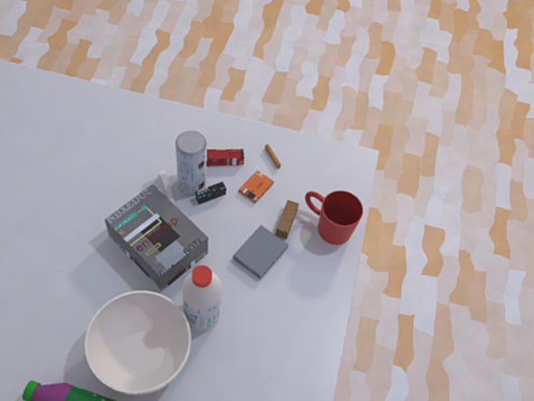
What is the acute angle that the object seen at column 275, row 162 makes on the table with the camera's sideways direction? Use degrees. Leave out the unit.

63

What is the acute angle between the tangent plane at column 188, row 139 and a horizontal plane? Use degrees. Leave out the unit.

0

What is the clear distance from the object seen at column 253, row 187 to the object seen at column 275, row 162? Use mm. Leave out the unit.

30

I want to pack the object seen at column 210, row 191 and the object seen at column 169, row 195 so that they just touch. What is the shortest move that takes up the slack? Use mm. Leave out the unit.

40

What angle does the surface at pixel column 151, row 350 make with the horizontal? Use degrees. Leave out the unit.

0

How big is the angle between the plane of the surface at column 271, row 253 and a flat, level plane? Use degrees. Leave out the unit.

1

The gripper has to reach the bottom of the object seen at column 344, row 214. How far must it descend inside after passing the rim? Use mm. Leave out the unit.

71

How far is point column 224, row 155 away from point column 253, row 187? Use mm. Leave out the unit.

83

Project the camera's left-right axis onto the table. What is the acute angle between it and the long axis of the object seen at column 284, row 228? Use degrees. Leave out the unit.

71

